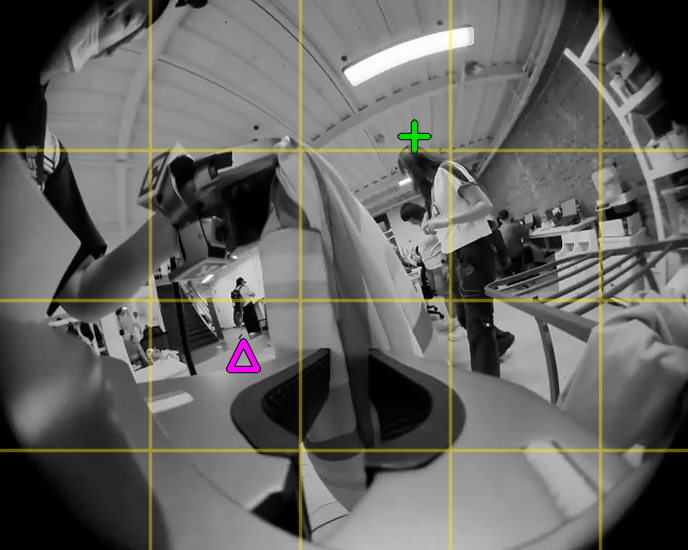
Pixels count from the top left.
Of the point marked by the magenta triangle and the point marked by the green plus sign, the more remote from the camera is the point marked by the magenta triangle.
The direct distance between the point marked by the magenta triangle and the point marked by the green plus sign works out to 5.1 m.
